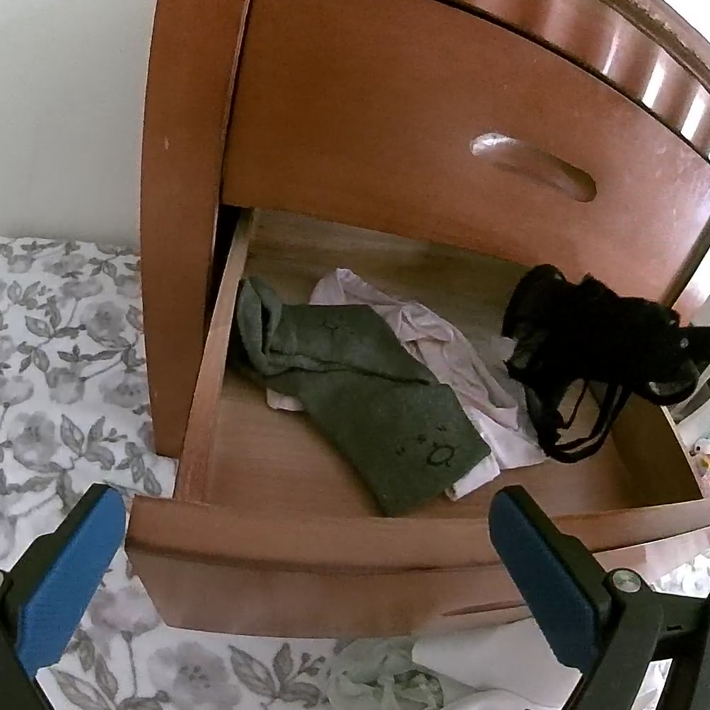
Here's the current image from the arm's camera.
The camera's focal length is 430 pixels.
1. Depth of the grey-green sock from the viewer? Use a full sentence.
The camera is separated from the grey-green sock by 25.9 cm.
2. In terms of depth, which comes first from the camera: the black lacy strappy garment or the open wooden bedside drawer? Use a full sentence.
Comparing the black lacy strappy garment with the open wooden bedside drawer, the nearer to the camera is the open wooden bedside drawer.
